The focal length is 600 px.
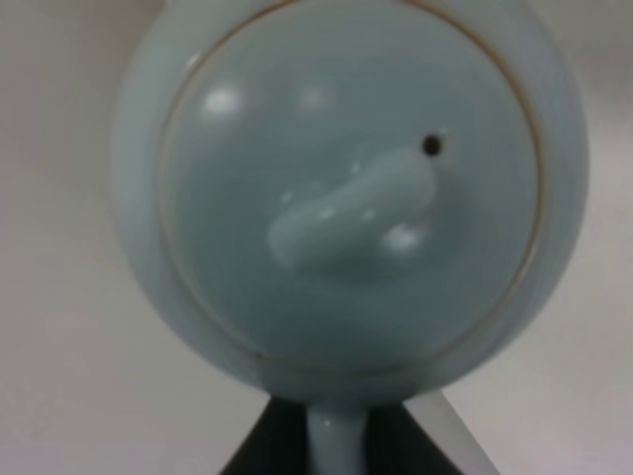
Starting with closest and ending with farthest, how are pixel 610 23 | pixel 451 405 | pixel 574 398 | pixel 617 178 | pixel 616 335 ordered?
pixel 610 23
pixel 617 178
pixel 616 335
pixel 574 398
pixel 451 405

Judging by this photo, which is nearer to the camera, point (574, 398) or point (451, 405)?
point (574, 398)

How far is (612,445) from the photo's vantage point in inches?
12.22

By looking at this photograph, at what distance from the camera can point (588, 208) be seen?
0.671 feet

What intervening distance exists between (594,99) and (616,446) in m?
0.211

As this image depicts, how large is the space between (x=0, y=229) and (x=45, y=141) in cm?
4.4

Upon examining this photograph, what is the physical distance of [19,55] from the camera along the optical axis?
0.247 metres

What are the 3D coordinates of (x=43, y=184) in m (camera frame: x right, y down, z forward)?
(-0.121, -0.025, 0.263)

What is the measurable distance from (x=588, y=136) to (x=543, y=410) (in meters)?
0.193

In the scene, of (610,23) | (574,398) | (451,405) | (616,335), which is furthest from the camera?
(451,405)

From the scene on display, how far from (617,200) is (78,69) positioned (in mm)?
214

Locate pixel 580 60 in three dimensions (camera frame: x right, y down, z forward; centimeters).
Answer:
(7.2, -5.0, 16.8)

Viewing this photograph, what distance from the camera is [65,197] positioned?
0.267 metres

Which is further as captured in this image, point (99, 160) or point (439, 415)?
point (439, 415)

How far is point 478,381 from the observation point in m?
0.347

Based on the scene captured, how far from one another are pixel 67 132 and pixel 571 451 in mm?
310

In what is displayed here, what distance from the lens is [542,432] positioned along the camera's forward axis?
0.346 meters

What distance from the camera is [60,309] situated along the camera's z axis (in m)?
0.287

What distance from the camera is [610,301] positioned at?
232 mm

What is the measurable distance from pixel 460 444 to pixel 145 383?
231 millimetres

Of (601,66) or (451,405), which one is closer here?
(601,66)

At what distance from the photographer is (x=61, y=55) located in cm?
25.1

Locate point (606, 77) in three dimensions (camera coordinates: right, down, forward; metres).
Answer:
(0.078, -0.045, 0.167)
